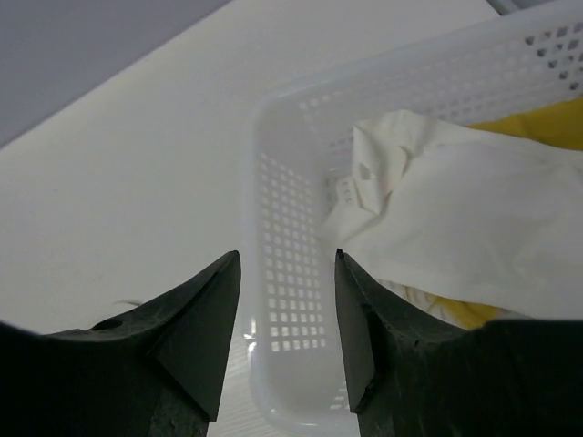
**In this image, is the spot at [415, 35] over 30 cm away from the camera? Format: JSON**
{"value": true}

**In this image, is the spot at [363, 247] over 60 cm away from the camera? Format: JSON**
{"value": false}

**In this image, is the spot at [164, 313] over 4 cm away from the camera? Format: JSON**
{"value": true}

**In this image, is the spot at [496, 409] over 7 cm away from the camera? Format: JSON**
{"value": false}

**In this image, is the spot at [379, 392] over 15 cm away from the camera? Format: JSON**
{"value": false}

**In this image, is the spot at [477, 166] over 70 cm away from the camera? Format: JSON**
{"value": false}

